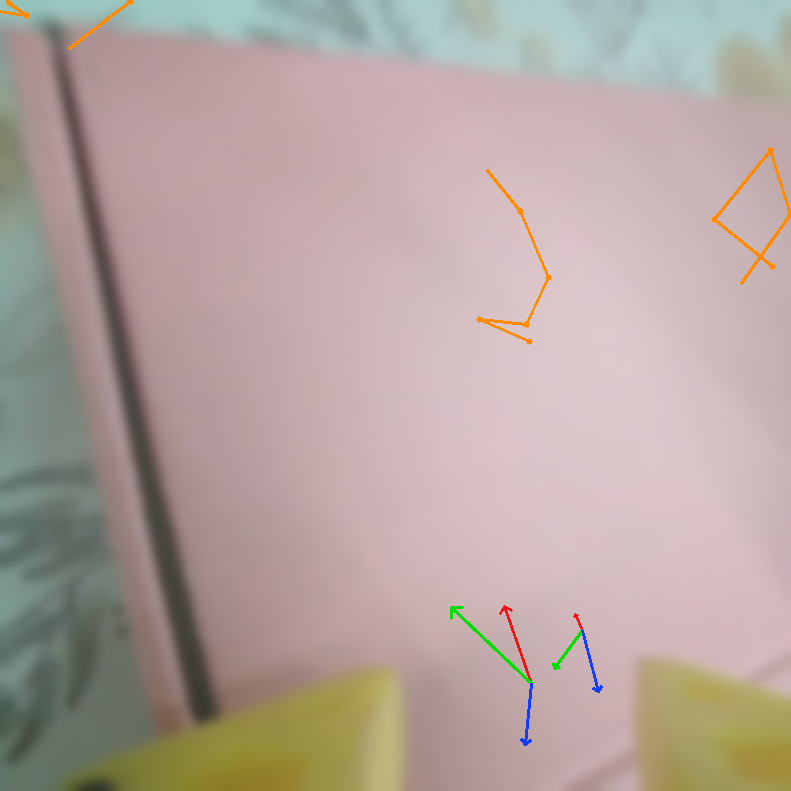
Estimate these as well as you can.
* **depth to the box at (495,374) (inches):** 5
